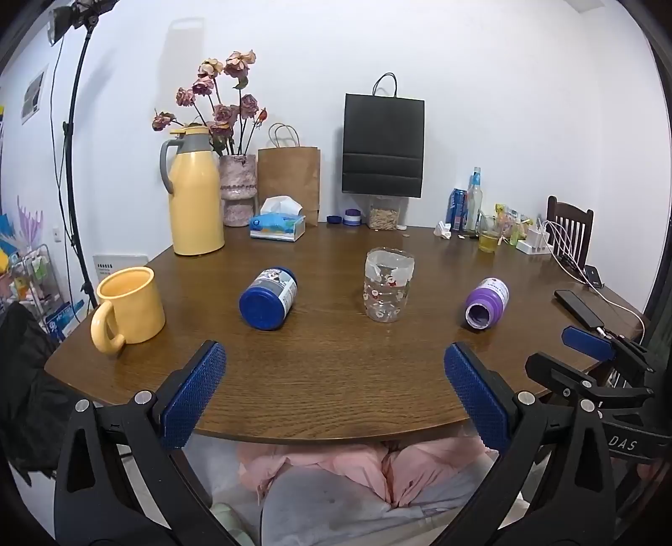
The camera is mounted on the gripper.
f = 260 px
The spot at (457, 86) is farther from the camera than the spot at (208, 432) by 53.8cm.
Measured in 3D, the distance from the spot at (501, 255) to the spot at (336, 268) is 55.1cm.
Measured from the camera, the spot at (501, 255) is 69.6cm away.
